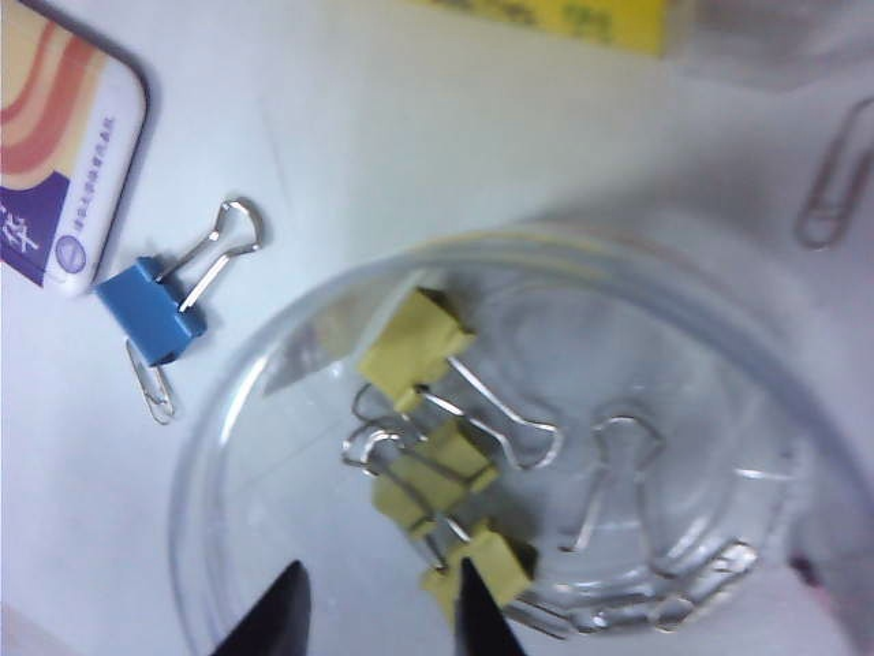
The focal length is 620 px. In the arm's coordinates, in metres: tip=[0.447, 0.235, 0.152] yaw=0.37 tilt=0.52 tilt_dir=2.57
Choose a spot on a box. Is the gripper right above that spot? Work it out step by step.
Box: at (273, 410)
Spot straight below the gripper: (476, 462)
Offset right in the picture ≈ -0.059 m
Offset up in the picture ≈ 0.003 m
Picture right, in the arm's axes = (cos(yaw), sin(yaw)) = (cos(0.37), sin(0.37)) = (0.932, 0.362)
Picture up, in the arm's axes = (-sin(yaw), cos(yaw)) = (-0.362, 0.932)
Move = offset right × picture right + offset up × picture up = -0.059 × (0.932, 0.362) + 0.003 × (-0.362, 0.932) = (-0.056, -0.019) m
New position = tip + move = (0.447, 0.235) + (-0.056, -0.019) = (0.391, 0.216) m
Distance to move = √((-0.056)² + (-0.019)²) = 0.059 m
Lined up (within 0.02 m)? 0.059 ≥ 0.02, so no
